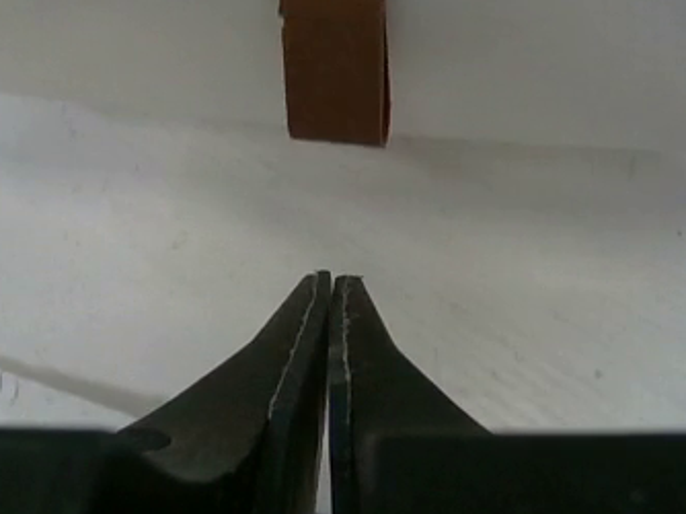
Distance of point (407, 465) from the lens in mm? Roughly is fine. around 34 millimeters
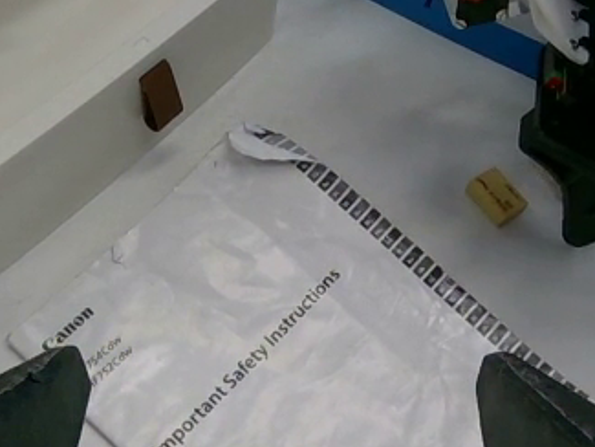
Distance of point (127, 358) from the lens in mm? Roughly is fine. around 356 millimeters
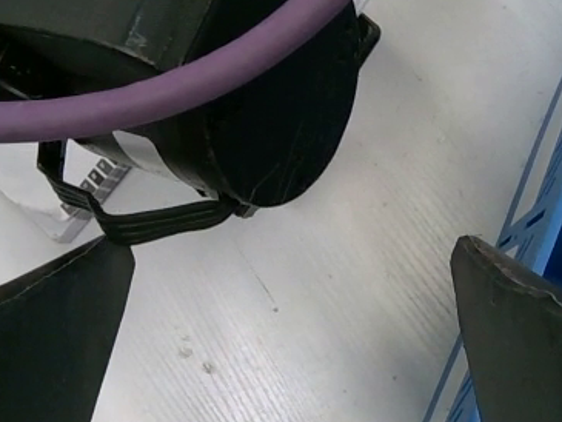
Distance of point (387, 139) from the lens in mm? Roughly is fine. around 343 millimeters
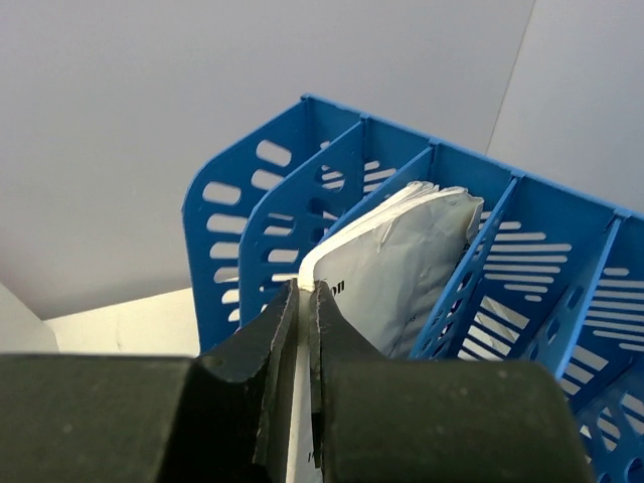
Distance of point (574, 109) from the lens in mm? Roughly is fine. around 383 millimeters
